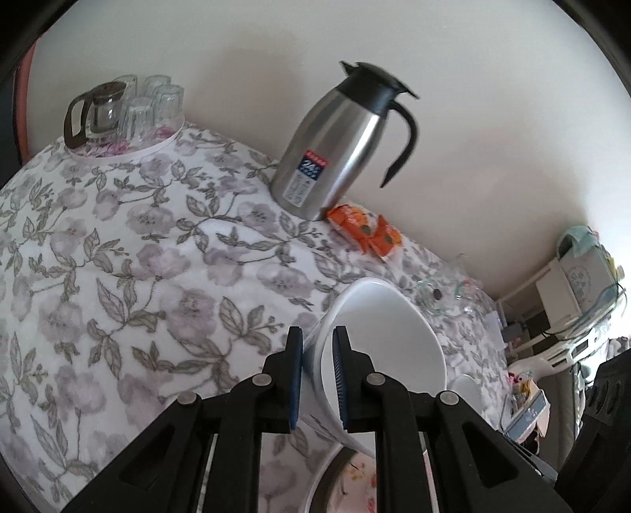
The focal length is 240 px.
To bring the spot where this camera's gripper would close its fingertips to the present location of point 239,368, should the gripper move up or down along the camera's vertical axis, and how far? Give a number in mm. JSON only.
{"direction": "down", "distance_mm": 68}

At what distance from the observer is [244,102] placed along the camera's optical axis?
39.6 cm

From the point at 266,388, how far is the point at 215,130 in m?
0.554

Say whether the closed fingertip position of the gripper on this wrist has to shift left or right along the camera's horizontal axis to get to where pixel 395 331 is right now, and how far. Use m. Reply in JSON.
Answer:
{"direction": "right", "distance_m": 0.061}

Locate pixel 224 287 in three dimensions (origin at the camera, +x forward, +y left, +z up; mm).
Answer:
(276, 107, -18)

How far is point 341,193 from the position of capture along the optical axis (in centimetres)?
39.0

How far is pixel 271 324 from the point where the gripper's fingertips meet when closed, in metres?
0.160

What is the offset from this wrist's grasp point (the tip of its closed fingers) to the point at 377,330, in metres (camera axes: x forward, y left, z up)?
(0.041, -0.047, -0.009)

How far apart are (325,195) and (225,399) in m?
0.346

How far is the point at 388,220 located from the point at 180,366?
0.526 metres

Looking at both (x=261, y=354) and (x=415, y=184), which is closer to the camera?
(x=261, y=354)

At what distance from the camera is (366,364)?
91 mm

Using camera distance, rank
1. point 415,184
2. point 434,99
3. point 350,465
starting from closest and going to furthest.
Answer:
point 350,465, point 434,99, point 415,184

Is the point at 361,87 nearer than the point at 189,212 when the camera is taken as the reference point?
Yes

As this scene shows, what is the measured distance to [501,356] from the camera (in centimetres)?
51.5

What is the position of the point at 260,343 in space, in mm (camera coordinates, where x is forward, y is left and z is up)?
(262, 61, -81)

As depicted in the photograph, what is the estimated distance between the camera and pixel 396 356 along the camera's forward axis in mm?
171

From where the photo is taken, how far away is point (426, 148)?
417 mm

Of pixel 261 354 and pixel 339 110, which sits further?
pixel 339 110

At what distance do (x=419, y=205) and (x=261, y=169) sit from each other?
362 mm

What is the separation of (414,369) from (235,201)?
33.5 centimetres

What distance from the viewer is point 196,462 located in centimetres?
4.8

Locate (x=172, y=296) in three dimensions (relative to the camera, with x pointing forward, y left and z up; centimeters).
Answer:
(23.7, 15.8, -2.8)

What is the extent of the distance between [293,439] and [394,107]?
43.8cm

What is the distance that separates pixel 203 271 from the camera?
271mm

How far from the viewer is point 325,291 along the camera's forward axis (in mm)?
344

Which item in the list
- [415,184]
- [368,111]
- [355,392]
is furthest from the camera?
[415,184]
